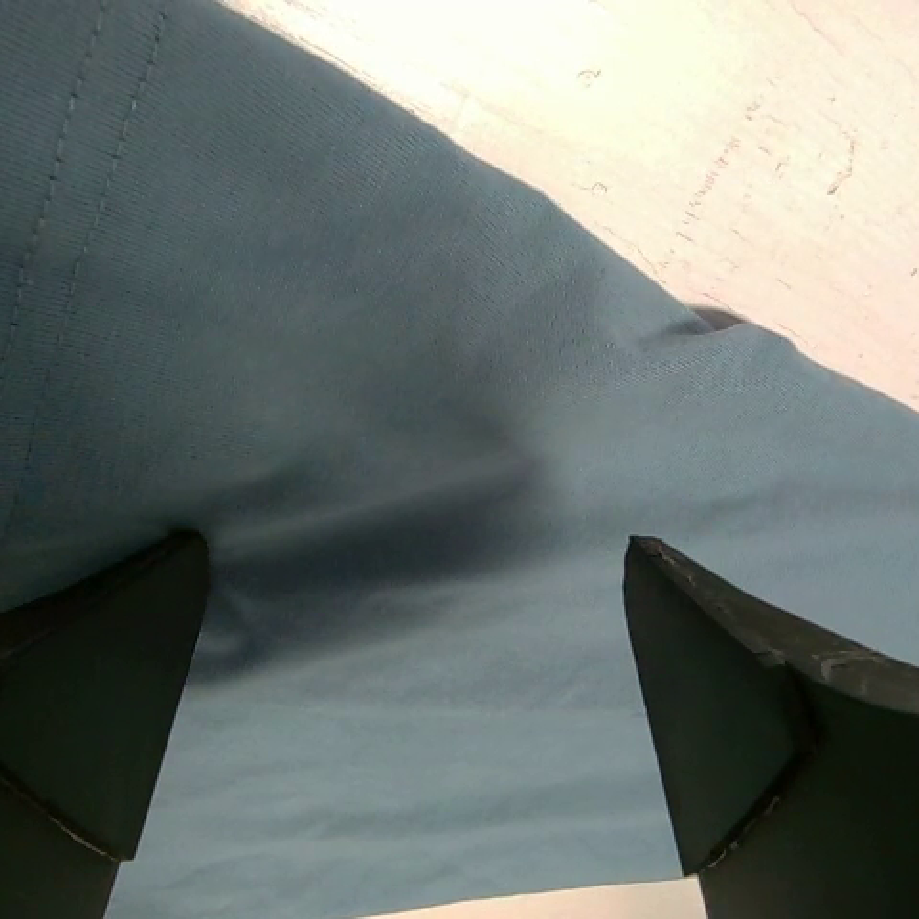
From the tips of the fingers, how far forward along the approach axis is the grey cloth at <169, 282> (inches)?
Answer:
0.5 inches
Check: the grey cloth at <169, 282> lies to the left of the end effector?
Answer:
yes
